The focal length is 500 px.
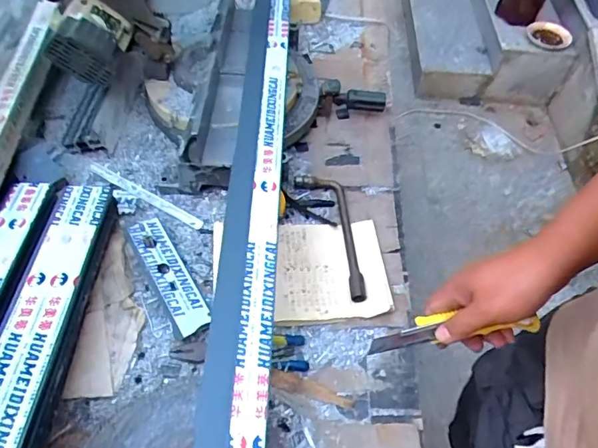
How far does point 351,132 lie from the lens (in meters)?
0.98

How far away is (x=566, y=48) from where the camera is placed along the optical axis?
212.6 centimetres

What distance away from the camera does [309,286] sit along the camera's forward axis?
0.76m

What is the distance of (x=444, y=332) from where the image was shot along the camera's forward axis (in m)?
0.53

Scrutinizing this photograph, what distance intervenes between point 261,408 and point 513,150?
6.014 ft

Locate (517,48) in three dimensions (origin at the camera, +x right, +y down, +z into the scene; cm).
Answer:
(95.4, -76.5, 216.8)

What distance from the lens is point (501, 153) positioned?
2029 millimetres

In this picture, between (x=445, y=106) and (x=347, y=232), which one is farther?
(x=445, y=106)

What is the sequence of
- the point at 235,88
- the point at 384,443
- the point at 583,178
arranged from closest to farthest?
the point at 384,443 → the point at 235,88 → the point at 583,178

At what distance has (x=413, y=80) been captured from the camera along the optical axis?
89.72 inches

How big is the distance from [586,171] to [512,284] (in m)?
1.66

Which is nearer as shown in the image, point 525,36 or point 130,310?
point 130,310

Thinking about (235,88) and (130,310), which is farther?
(235,88)

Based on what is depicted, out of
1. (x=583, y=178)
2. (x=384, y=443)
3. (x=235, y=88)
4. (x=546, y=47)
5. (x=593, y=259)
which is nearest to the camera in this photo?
(x=593, y=259)

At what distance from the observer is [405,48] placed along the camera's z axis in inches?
101.90

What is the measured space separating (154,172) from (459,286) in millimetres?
589

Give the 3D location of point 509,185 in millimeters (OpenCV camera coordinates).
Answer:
(803, -149, 1895)

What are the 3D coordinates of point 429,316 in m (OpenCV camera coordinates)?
(0.143, 0.101, 0.544)

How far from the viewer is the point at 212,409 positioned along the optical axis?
1.982 ft

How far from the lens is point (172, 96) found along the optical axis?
91.9cm

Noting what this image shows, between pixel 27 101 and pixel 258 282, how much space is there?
0.59 metres

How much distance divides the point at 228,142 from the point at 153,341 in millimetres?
338

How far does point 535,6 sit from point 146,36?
197.6cm
